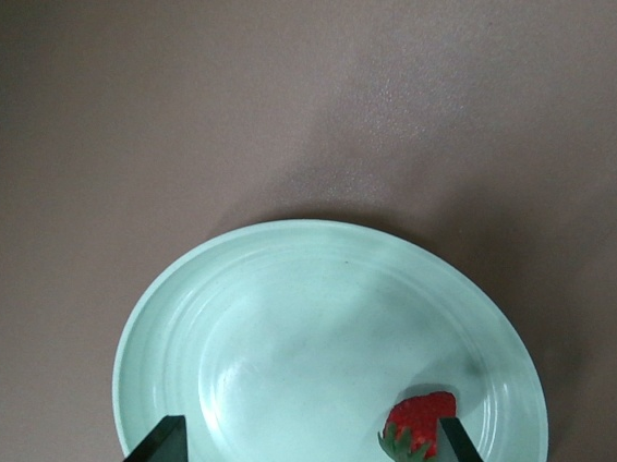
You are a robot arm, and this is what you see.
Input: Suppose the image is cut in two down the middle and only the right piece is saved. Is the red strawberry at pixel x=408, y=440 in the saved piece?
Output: Yes.
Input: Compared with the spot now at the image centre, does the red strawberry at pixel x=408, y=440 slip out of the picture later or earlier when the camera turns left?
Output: Earlier.
